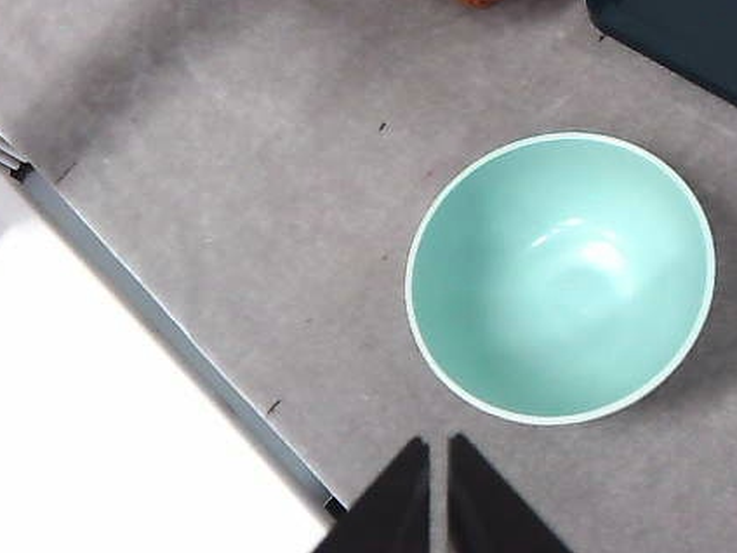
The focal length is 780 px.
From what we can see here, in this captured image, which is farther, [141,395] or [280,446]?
[141,395]

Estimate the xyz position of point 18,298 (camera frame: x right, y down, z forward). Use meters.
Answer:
(-0.207, 0.013, 0.487)

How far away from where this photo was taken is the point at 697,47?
0.361 m

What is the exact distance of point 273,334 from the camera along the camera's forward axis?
40.4 centimetres

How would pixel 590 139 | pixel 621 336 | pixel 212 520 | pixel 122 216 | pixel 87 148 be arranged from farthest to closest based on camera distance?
pixel 87 148 > pixel 122 216 > pixel 212 520 > pixel 621 336 > pixel 590 139

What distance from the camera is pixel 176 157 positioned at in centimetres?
47.4

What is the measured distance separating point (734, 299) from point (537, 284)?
84mm

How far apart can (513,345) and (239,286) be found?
0.514ft

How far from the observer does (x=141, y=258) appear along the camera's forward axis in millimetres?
456

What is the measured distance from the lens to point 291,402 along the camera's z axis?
0.386 meters

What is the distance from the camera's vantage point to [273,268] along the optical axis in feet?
1.372

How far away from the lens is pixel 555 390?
1.050 ft

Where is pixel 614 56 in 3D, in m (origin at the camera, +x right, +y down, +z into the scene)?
(0.122, -0.110, 0.382)

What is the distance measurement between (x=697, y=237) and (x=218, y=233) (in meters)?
0.260

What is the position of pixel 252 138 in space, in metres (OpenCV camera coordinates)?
(-0.066, -0.079, 0.457)

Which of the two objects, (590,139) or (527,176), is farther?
(527,176)

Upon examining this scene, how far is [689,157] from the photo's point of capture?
349mm

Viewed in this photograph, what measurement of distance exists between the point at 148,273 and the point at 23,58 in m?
0.218

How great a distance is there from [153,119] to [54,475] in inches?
8.39

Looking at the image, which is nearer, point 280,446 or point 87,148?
point 280,446

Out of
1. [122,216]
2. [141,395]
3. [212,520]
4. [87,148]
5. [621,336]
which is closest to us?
[621,336]

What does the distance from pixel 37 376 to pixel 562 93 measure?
1.068 ft

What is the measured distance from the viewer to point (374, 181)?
41.3cm
